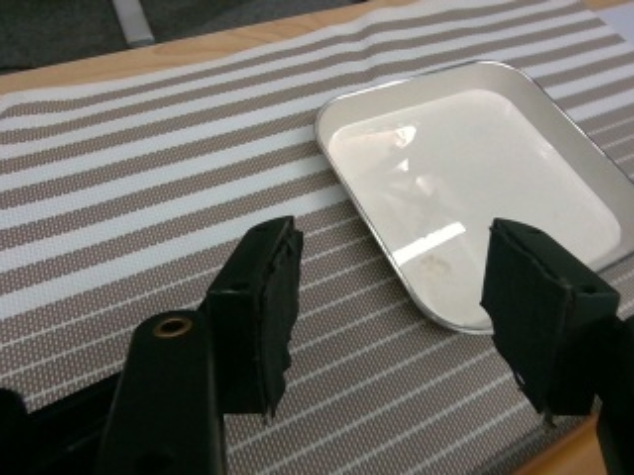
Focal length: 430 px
### How much farther off is the striped placemat at (x=131, y=198) than the spot at (x=557, y=398)? I need it in millimetres.
151 millimeters.

### How much farther off is the spot at (x=516, y=145) than the spot at (x=68, y=252)? I need it in millimetres.
50 millimeters.

### Now determine: the spot at (x=341, y=361) or the spot at (x=80, y=200), which is farther from the camera?
The spot at (x=80, y=200).

### Under 100 millimeters from the camera, the spot at (x=16, y=282)? Return a boolean.
False

### please estimate depth for the spot at (x=167, y=204)
I need it in millimetres.
223 millimeters.

